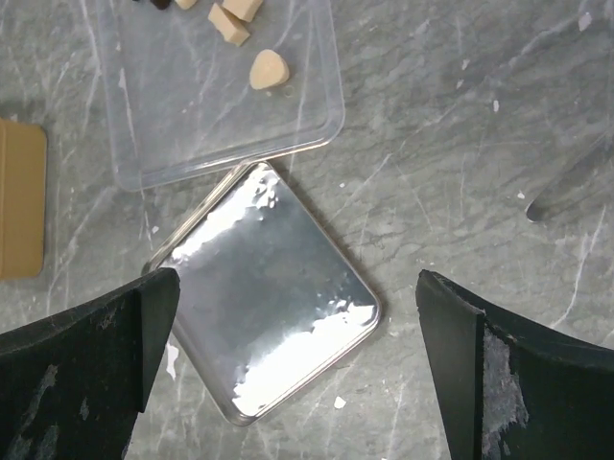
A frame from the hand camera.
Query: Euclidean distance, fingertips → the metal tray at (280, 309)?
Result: ~8.9 inches.
